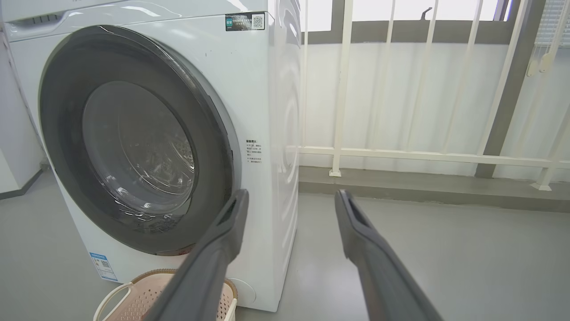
[request] How far is the white washing machine at pixel column 249, row 88 from where the picture was taken? Tell me briefly.
[reply] Around 14.9 in.
[request] In three-dimensional space, how far apart are the white railing at pixel column 423, row 154 and the low grey kerb at pixel column 445, row 187? Tell me briefly.
[reply] Best guess: 8.6 in.
[request] How far is the cream basket at pixel column 147, row 290 located from the white washing machine at pixel column 249, row 88? Tell me briefly.
[reply] Somewhere around 22.5 in.
